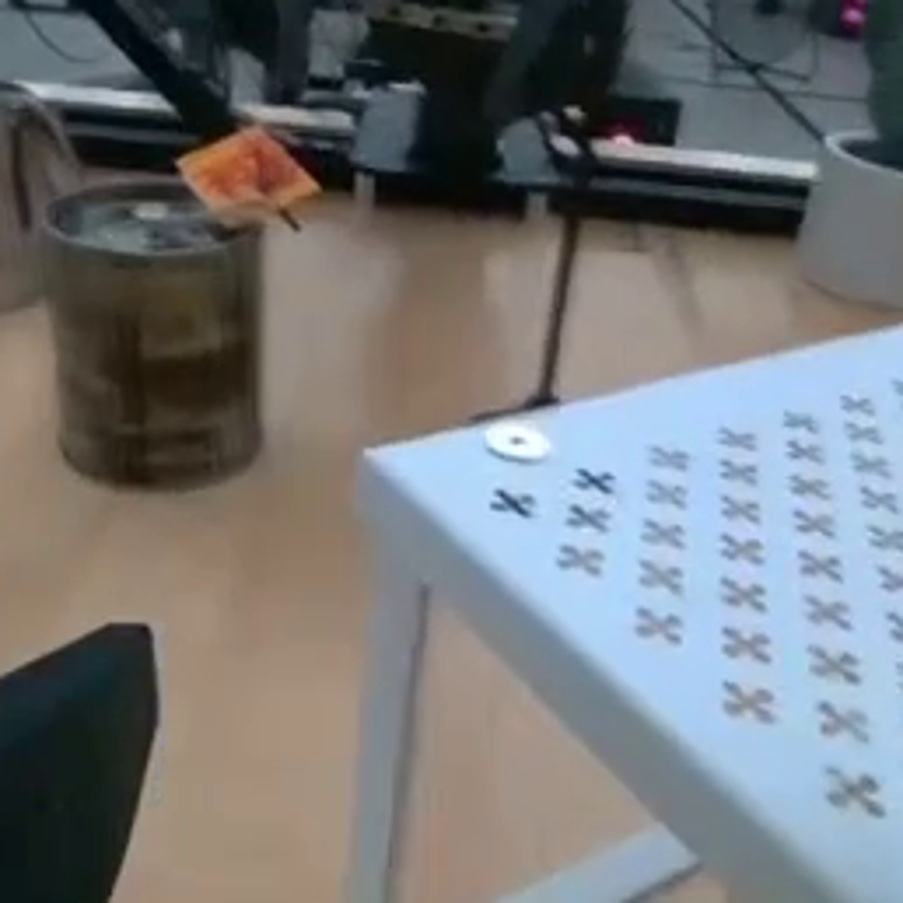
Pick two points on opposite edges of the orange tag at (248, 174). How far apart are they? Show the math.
True size ≈ 3.4 cm
Endpoints: (202, 195), (289, 157)
Size in pixels = √((289 − 202)² + (195 − 157)²) = 95 px
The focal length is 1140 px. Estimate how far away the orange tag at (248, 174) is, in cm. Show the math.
Depth = focal length × true size ÷ size in pixels = 1140 × 3.4 ÷ 95 = 40.8 cm
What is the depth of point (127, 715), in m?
0.10
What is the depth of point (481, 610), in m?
0.16
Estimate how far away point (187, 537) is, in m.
0.39
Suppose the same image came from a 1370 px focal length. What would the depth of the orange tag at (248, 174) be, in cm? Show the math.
Depth = focal length × true size ÷ size in pixels = 1370 × 3.4 ÷ 95 = 49.0 cm
